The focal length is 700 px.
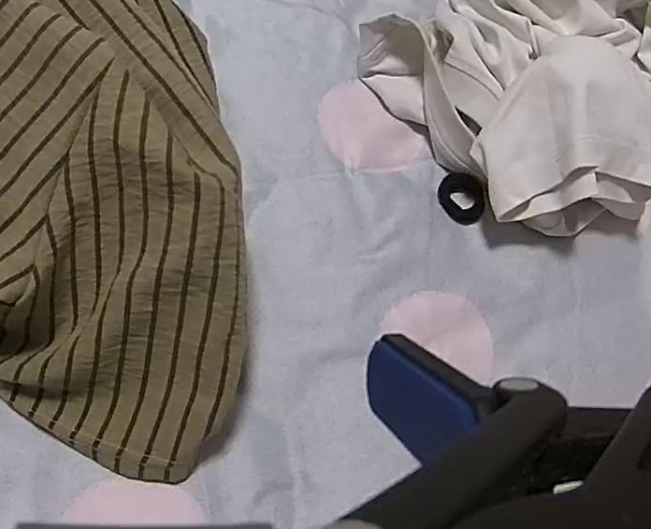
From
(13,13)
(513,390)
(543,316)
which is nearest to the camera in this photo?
(513,390)

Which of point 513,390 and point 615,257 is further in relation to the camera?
point 615,257

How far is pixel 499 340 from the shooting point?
0.39 m

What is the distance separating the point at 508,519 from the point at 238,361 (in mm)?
253

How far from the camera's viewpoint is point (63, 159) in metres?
0.28

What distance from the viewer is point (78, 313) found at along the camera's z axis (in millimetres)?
303

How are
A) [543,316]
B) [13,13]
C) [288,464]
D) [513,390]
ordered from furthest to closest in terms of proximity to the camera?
[543,316] > [288,464] > [13,13] > [513,390]

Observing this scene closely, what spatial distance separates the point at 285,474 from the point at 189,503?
0.157 ft

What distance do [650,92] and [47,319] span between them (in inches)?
14.77

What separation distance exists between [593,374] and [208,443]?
0.734 ft

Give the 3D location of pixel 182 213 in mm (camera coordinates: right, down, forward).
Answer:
(-59, -21, 287)

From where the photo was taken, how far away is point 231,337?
1.012ft

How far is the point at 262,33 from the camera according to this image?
0.45 m

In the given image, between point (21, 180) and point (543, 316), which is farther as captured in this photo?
point (543, 316)

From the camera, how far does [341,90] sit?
0.44 meters

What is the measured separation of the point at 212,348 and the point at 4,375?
0.10m

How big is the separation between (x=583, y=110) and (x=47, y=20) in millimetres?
287

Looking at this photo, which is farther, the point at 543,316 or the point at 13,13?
the point at 543,316

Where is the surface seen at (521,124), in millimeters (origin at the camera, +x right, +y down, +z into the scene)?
(116, -77, 391)

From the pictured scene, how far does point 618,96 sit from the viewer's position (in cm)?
38.1

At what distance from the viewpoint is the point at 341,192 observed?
1.340 feet

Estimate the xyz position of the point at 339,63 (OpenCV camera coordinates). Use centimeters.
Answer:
(1.2, -13.2, 45.5)

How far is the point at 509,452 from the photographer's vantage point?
0.268 feet
